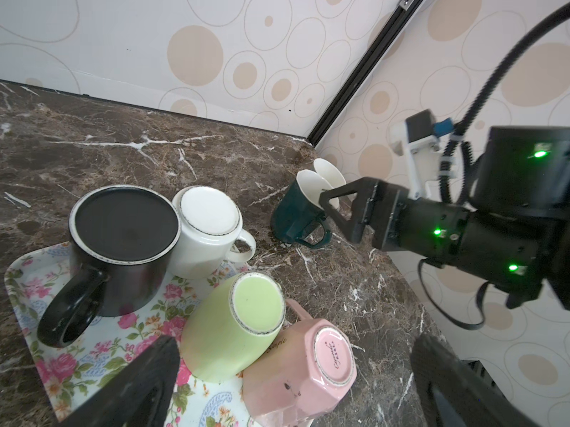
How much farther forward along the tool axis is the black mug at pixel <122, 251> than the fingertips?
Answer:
9.2 centimeters
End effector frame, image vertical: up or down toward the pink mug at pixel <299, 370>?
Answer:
Down
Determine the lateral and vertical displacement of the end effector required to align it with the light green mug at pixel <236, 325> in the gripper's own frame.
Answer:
4.8 centimeters left / 8.0 centimeters down
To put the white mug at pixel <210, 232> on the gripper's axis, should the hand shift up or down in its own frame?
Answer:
Down
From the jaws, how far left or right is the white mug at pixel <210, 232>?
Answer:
9.0 centimeters left
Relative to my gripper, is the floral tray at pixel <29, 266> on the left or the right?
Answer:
Left
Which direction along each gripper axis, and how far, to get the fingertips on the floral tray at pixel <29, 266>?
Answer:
24.5 centimeters left / 5.4 centimeters down / 11.4 centimeters forward
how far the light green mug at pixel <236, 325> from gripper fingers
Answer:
12.0 centimeters
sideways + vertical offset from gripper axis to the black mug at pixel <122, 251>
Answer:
13.4 centimeters left / 2.2 centimeters down
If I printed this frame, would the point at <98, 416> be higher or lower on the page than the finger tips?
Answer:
Lower
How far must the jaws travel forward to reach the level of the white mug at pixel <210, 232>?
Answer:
15.9 centimeters
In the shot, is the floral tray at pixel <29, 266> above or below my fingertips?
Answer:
Above
